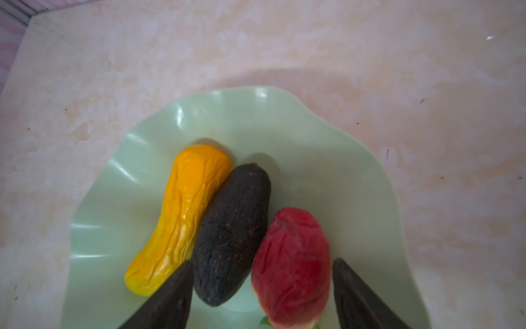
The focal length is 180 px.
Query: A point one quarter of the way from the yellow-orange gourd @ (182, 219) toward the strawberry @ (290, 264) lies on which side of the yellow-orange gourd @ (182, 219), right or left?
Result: right
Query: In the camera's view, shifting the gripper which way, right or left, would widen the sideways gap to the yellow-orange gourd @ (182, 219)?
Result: right
